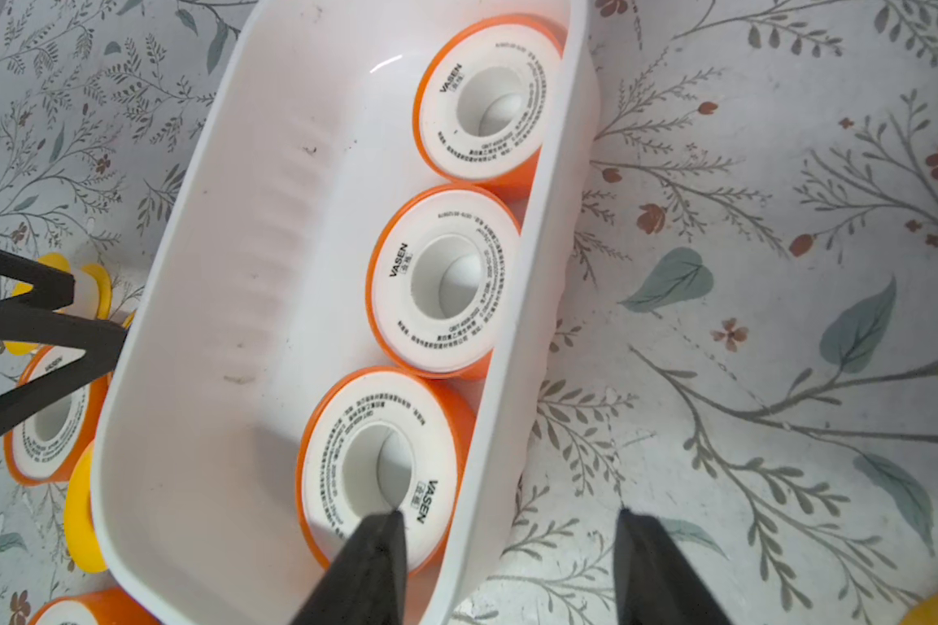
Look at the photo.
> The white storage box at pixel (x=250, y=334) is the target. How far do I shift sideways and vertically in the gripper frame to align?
left 12.2cm and down 6.5cm
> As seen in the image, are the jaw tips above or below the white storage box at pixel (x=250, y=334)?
below
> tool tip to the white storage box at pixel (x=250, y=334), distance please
20.2cm
